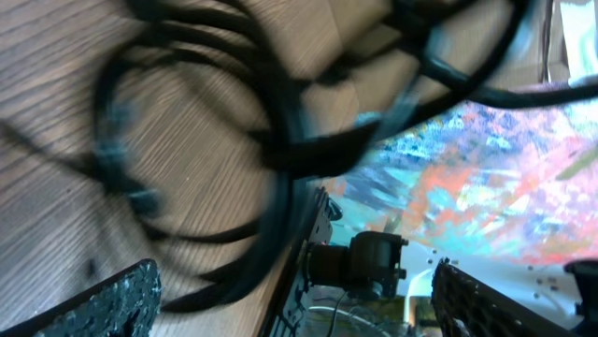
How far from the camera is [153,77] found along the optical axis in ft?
0.969

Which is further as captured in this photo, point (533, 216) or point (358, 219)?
point (358, 219)

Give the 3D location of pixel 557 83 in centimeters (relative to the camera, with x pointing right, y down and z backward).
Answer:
(59.4, -19.6, -69.4)

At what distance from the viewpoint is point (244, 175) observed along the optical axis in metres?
0.406

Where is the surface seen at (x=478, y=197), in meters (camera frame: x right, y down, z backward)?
(0.596, 0.097, -1.006)

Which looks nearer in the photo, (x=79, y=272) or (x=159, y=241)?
(x=79, y=272)

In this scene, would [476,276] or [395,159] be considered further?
[395,159]

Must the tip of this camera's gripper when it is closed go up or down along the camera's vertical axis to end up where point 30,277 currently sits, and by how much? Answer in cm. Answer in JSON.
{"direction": "down", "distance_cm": 3.9}

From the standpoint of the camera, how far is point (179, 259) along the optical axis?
0.306 m

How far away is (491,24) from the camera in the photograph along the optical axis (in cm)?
66.9

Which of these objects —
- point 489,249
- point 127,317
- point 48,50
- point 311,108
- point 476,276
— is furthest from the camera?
point 489,249

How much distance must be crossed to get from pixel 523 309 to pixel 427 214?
3.822 ft

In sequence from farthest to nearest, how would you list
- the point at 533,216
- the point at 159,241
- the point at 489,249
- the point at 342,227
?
the point at 342,227 → the point at 489,249 → the point at 533,216 → the point at 159,241

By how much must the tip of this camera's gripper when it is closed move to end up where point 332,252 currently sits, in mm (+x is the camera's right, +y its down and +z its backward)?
(49, 92, -363)

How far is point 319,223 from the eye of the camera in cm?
53.6

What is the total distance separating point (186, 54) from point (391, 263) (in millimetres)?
360

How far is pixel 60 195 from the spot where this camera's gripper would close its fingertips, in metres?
0.214

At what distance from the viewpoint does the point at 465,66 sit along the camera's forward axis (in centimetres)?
73.9

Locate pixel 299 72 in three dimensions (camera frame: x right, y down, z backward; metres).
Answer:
(-0.001, -0.181, -0.571)

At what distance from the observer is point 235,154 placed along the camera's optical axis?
1.292ft

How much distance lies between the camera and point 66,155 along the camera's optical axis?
0.737 ft

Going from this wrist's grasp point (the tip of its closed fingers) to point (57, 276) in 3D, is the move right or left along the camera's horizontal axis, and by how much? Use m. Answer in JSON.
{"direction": "left", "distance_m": 0.172}

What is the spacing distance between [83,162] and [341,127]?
588mm

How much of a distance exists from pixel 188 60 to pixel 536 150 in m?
0.935

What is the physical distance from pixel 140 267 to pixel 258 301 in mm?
361

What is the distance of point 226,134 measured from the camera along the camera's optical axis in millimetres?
382

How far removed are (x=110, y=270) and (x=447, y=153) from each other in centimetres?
93.4
